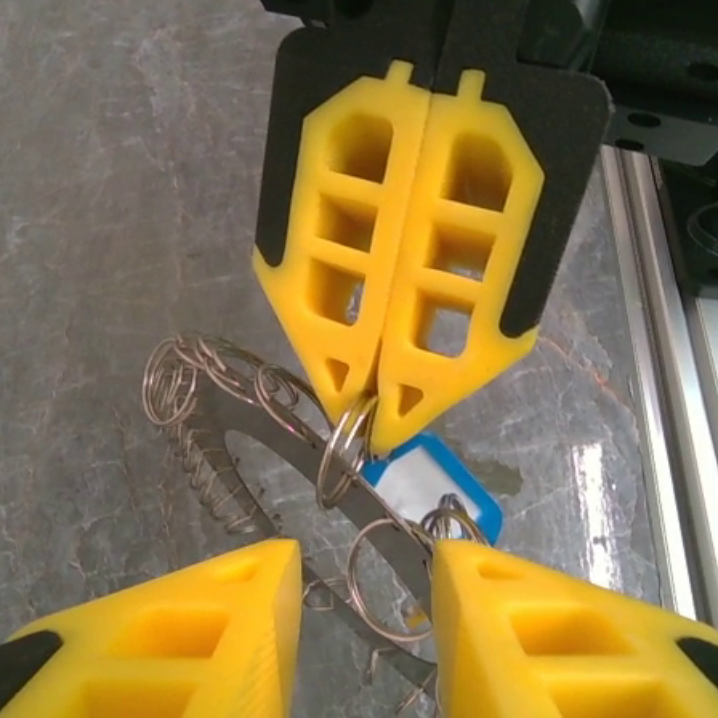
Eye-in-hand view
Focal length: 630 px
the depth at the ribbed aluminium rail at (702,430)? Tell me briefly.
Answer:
It's roughly 295 mm from the lens.
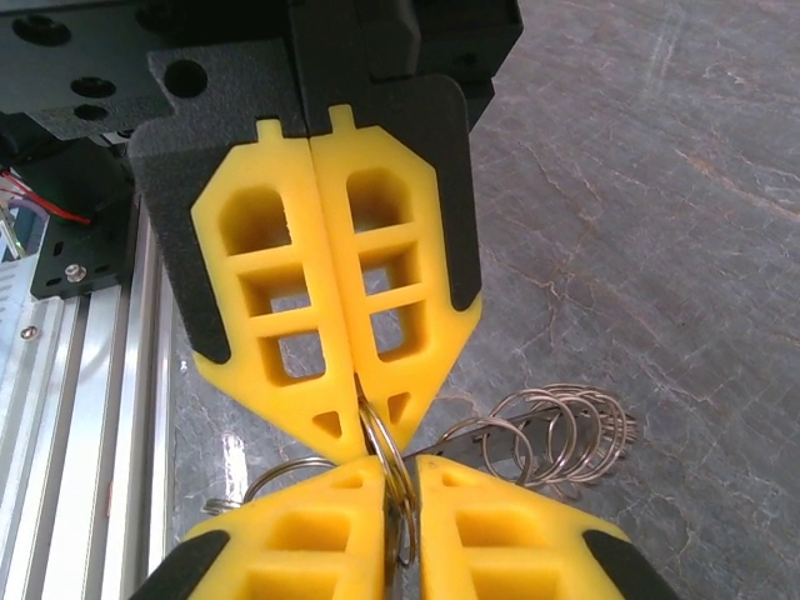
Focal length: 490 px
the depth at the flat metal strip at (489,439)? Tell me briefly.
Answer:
It's roughly 233 mm from the lens.
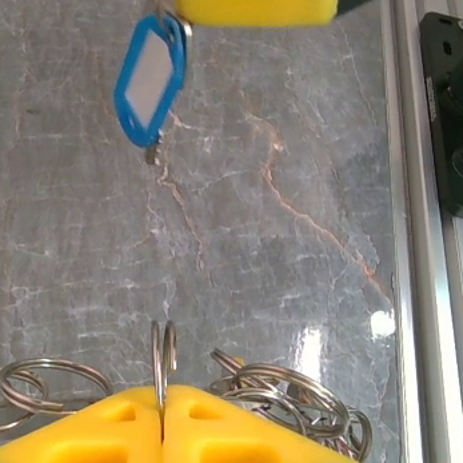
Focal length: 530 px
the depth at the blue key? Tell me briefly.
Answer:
It's roughly 134 mm from the lens.
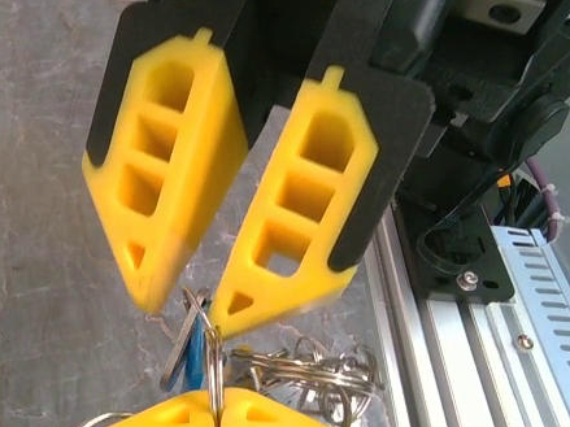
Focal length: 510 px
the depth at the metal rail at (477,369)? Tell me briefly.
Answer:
It's roughly 317 mm from the lens.
